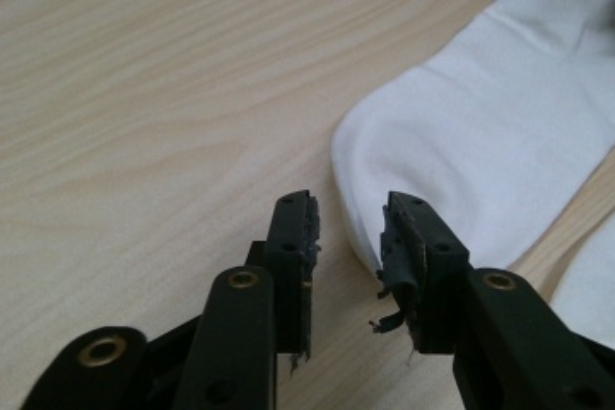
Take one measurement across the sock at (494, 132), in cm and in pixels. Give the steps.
Real size ≈ 8.3 cm
Opposite edges: (434, 58), (558, 212)
Size in the image = √((558 - 434)² + (212 - 58)²) = 198 px
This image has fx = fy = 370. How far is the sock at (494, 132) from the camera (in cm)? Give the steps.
Depth = focal length · real size / size in the image = 370 · 8.3 / 198 = 15.5 cm
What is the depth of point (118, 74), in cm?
15.2
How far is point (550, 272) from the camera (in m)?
0.128
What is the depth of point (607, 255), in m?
0.128
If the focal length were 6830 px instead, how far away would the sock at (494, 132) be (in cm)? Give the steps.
Depth = focal length · real size / size in the image = 6830 · 8.3 / 198 = 286.3 cm
